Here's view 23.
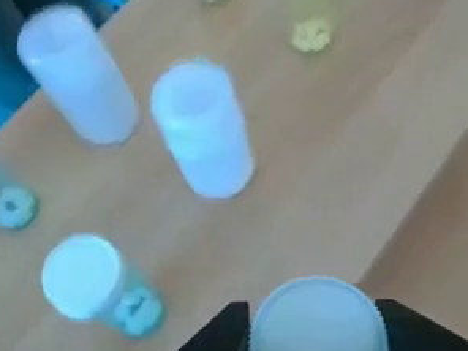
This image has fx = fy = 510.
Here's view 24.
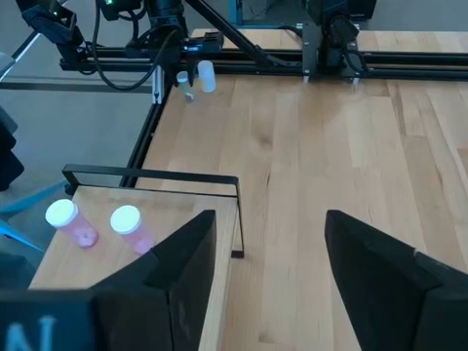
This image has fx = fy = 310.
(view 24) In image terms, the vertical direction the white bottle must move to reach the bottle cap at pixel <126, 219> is down.
